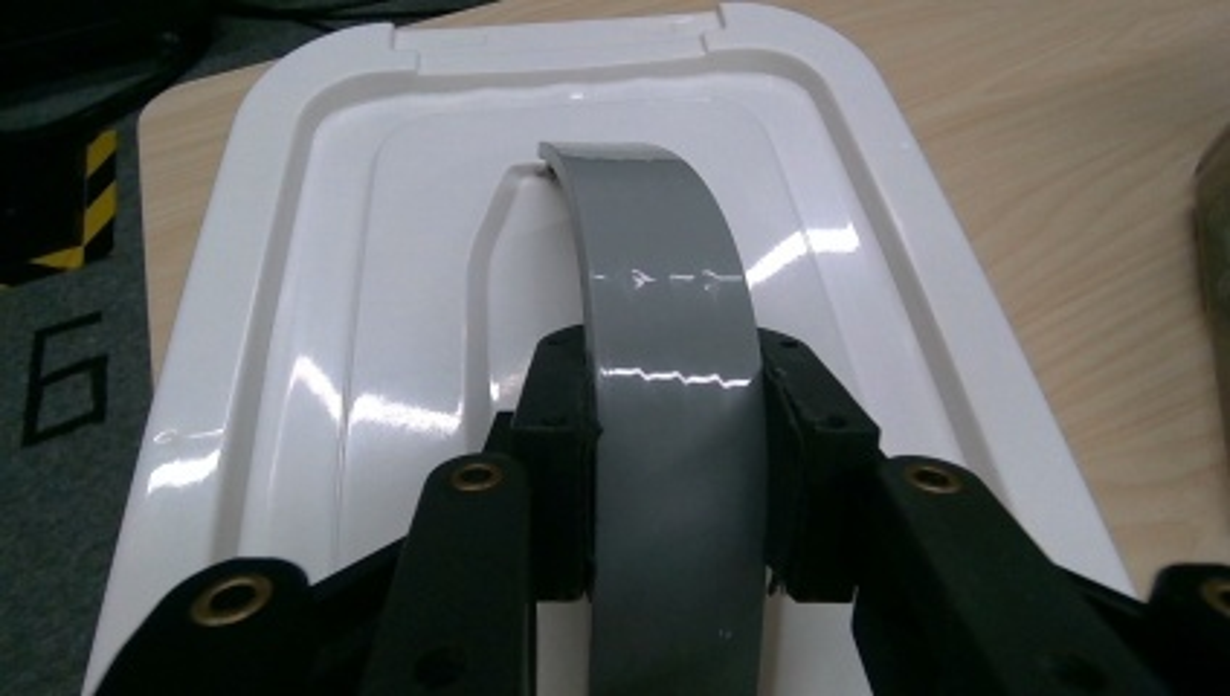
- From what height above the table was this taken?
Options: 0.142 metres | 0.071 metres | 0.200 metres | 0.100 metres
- 0.200 metres
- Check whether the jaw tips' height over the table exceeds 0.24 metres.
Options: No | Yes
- No
